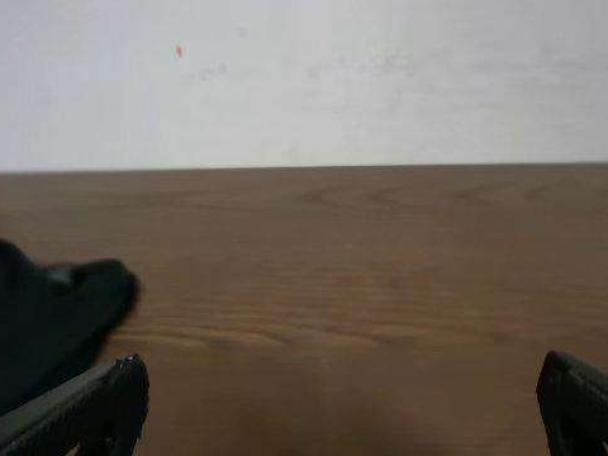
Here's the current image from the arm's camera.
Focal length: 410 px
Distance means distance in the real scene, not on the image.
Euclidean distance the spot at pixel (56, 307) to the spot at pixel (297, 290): 7.5in.
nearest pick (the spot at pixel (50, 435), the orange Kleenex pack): Orange Kleenex pack not found.
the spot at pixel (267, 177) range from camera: 23.3in.
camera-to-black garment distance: 12.6in.
